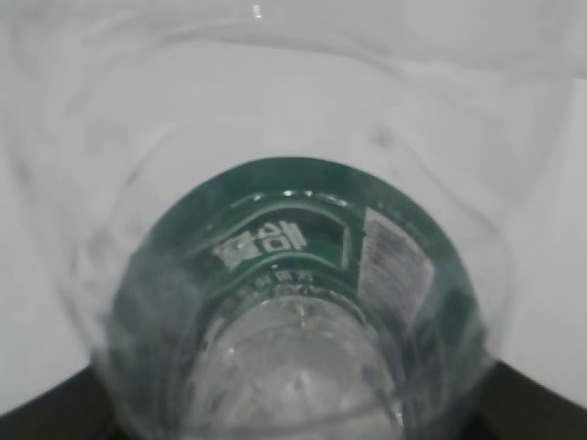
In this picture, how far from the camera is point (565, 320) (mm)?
169mm
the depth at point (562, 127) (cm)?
28.0cm
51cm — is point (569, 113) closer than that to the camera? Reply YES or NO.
YES
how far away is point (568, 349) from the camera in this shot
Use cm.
15.9cm
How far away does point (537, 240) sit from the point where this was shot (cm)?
20.1cm
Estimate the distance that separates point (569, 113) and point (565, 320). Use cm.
18.0cm
